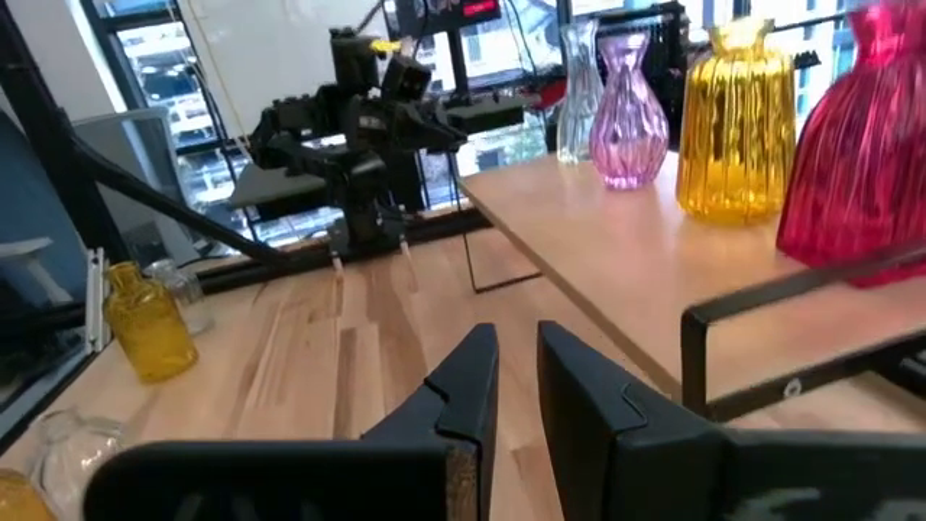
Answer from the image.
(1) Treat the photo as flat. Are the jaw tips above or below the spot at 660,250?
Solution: below
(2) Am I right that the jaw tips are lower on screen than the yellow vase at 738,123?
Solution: yes
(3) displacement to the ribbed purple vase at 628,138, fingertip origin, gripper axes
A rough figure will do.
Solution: 11 centimetres right; 2 centimetres up; 28 centimetres forward
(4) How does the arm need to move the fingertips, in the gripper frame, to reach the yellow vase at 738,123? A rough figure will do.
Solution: 14 centimetres right; 4 centimetres up; 17 centimetres forward
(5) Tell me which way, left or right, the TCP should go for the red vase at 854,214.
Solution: right
